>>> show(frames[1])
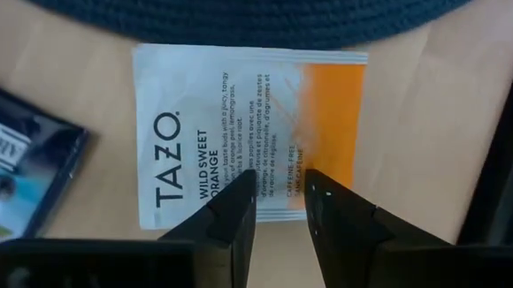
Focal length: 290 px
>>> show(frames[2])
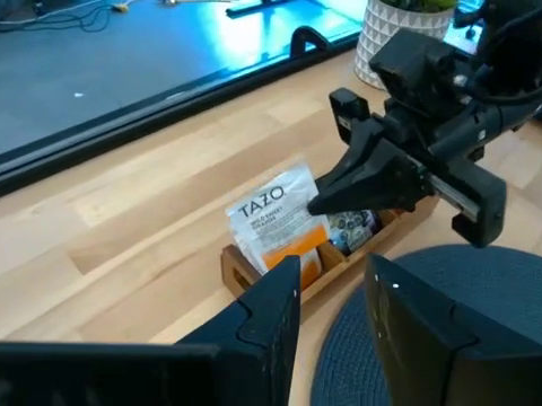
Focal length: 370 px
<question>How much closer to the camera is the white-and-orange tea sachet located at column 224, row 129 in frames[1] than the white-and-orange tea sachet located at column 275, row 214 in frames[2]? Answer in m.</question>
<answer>0.190 m</answer>
